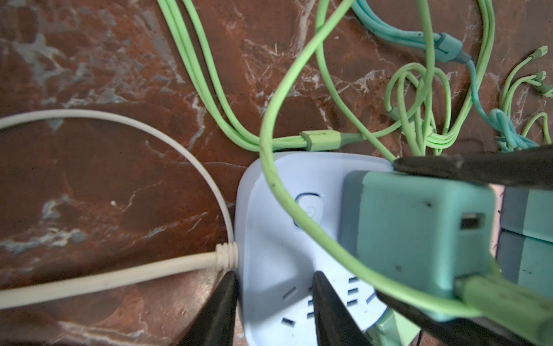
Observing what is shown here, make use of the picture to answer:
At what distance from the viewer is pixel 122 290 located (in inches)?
3.70

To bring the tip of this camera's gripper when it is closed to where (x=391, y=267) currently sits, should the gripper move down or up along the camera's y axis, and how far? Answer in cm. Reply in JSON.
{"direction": "up", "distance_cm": 1.9}

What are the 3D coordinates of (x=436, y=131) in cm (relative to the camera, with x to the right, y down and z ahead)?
(14.0, -3.3, 16.9)

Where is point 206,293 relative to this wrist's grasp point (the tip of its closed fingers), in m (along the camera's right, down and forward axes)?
(-0.038, 0.013, 0.015)

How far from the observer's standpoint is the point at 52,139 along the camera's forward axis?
80 mm

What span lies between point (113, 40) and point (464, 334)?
0.535 feet

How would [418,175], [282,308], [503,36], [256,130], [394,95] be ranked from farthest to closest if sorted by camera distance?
[503,36] → [394,95] → [256,130] → [282,308] → [418,175]

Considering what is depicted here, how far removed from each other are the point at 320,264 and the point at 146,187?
9.2cm

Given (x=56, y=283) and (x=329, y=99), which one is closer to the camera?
(x=56, y=283)

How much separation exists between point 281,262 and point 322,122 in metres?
0.083

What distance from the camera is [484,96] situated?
19.1 cm

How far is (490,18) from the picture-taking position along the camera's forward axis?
17.6 cm

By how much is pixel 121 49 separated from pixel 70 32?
17 mm

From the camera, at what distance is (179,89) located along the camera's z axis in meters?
0.095

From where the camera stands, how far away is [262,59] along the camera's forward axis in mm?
108

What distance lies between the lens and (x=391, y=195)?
0.071 meters

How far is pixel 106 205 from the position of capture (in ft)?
0.290

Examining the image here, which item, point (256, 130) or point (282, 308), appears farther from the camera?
point (256, 130)

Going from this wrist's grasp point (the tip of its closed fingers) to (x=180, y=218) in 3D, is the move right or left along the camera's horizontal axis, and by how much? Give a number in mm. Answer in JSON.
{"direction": "left", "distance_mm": 48}

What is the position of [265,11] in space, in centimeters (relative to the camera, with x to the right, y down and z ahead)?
(-0.5, -8.3, 10.6)

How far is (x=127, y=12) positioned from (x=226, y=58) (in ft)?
0.144

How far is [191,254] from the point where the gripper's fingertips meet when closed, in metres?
0.046

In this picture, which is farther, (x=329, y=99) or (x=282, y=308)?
(x=329, y=99)

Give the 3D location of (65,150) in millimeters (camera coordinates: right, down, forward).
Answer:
(-88, -9, 82)

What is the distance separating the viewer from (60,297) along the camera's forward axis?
3.20 inches

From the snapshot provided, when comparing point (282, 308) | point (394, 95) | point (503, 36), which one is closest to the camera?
point (282, 308)

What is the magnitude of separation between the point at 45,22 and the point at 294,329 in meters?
0.162
